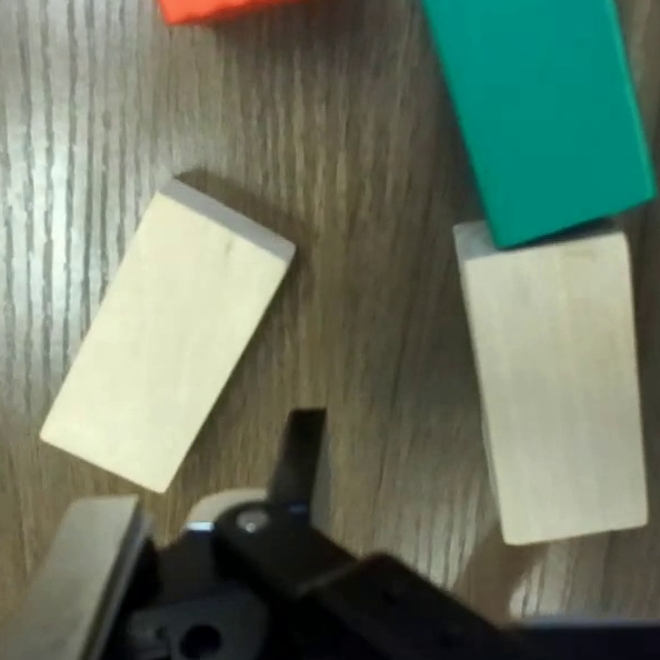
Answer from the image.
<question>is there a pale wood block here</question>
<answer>Yes</answer>
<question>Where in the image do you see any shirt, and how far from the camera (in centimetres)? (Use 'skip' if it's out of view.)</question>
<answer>skip</answer>
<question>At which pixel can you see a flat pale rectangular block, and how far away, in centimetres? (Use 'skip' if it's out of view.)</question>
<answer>(170, 336), 16.3 centimetres</answer>
